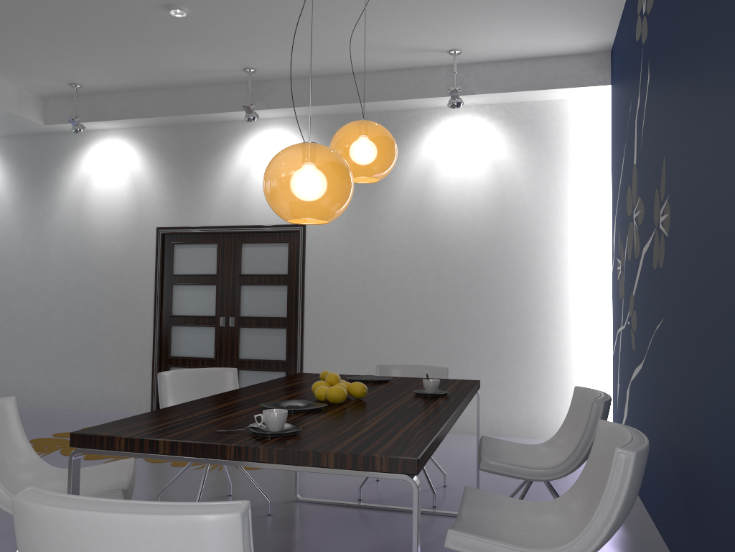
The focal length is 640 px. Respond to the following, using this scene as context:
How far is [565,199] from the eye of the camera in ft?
19.6

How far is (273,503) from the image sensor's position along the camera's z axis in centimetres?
387

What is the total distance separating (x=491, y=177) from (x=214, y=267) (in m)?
3.08

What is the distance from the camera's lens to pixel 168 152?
279 inches

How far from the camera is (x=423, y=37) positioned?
541cm

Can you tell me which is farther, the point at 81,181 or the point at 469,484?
the point at 81,181

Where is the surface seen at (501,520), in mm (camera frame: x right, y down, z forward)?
(465, 846, 2210)

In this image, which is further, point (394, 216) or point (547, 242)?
point (394, 216)

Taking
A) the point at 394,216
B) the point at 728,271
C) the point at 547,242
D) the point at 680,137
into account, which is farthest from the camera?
the point at 394,216

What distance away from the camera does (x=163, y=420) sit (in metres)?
2.27

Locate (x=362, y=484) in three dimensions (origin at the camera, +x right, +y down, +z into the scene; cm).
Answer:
(-3, 130, 397)

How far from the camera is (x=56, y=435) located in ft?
18.9

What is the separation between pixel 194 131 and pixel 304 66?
1.64 meters

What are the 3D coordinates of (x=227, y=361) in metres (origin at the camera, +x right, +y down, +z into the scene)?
(-1.50, 0.91, 6.80)

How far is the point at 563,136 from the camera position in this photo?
6024 millimetres

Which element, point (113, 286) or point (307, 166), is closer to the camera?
point (307, 166)

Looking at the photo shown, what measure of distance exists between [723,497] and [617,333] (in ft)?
9.92

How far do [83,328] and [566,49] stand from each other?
5859 mm

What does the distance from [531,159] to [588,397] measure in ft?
11.2

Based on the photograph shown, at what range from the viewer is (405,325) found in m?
6.31

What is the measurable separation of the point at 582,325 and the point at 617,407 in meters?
0.93

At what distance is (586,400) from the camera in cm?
319

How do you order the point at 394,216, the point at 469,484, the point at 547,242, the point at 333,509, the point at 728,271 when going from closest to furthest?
the point at 728,271 < the point at 333,509 < the point at 469,484 < the point at 547,242 < the point at 394,216
